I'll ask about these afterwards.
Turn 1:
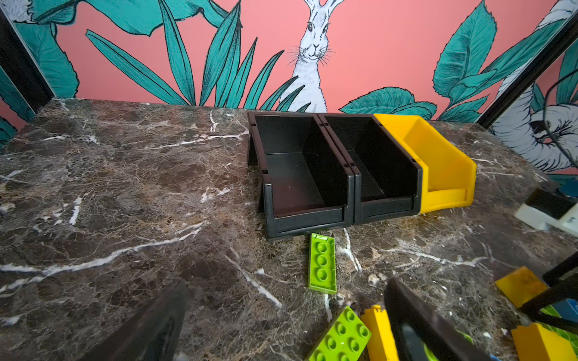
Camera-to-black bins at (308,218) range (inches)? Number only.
10.1
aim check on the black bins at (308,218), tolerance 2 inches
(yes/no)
No.
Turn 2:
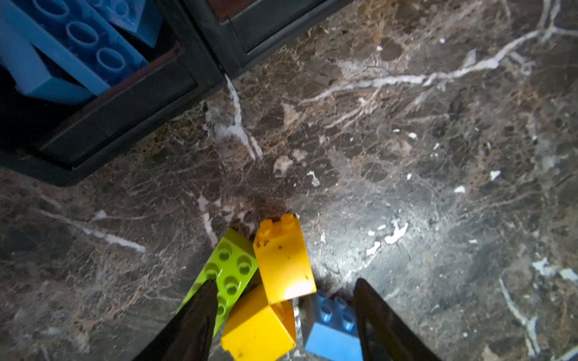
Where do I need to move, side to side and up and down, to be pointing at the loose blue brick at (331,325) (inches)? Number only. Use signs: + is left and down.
(-1.3, 2.2)
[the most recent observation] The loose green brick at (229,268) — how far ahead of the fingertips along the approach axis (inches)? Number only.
1.4
